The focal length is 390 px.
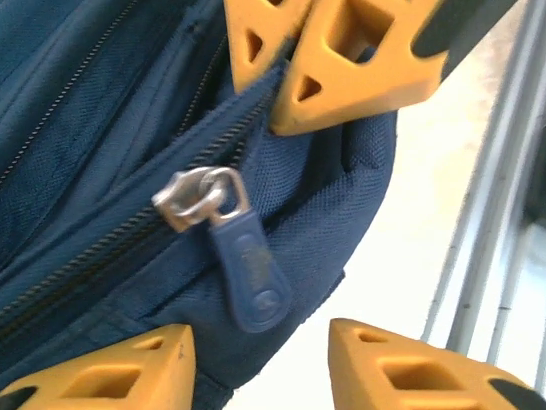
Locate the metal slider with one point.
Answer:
[193,198]

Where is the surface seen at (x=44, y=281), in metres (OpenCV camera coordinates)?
(-0.043, 0.014, 0.072)

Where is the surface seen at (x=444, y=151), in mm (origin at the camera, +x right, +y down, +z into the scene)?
(119, -37, 276)

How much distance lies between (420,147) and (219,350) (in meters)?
0.23

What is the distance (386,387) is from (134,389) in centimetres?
4.1

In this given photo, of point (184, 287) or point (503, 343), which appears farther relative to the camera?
point (503, 343)

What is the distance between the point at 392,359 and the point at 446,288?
0.19 m

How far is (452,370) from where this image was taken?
0.07 meters

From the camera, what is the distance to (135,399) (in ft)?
0.20

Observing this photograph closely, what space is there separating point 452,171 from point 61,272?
259 mm

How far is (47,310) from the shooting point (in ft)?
0.25

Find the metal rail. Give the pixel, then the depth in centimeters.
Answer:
(498,208), 26.9 centimeters

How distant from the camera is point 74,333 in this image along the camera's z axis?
3.13 inches

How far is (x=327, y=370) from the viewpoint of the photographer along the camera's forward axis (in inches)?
8.27

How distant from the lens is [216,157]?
0.07 m

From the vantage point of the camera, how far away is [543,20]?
351 millimetres

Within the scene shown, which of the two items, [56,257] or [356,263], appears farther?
[356,263]

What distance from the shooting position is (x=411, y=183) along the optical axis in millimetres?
260
